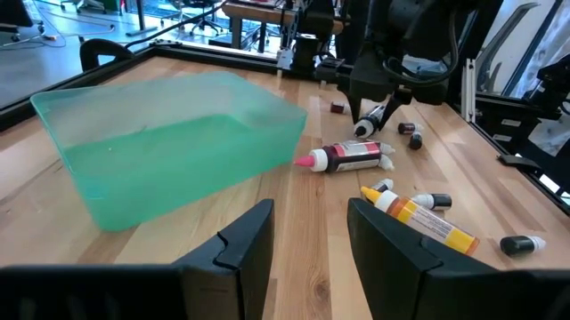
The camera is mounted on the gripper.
Camera distance of point x=452, y=164 in cm? 44.6 centimeters.
From the camera, how far is point x=321, y=23 in cm? 62.6 centimeters.
I want to know how far point x=515, y=260 is from the camera. Answer in cm. 29.3 centimeters.
Which sits in front relative to the camera, point x=541, y=53 or point x=208, y=234? Point x=208, y=234.
What's the depth of point x=157, y=150 in this frame in cm? 36.9 centimeters.
how far point x=515, y=260 from point x=370, y=147
Answer in cm. 19.6 centimeters.
At what distance from the camera does point x=370, y=147 appear in cm? 38.7 centimeters.
